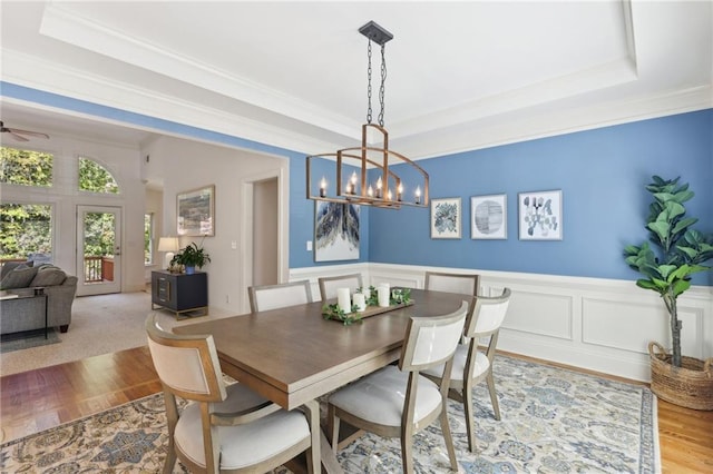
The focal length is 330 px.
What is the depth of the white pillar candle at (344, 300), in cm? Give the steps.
Opposite edges: (343, 287), (344, 313)
Actual size ≈ 17.3 cm
Size in the image = √((344 - 343)² + (313 - 287)²) = 26 px
Depth = focal length × actual size / size in the image = 330 × 17.3 / 26 = 219.6 cm
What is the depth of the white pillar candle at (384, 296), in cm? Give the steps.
Opposite edges: (383, 283), (383, 307)
Actual size ≈ 18.3 cm
Size in the image = 307 - 283 = 24 px
Depth = focal length × actual size / size in the image = 330 × 18.3 / 24 = 251.6 cm
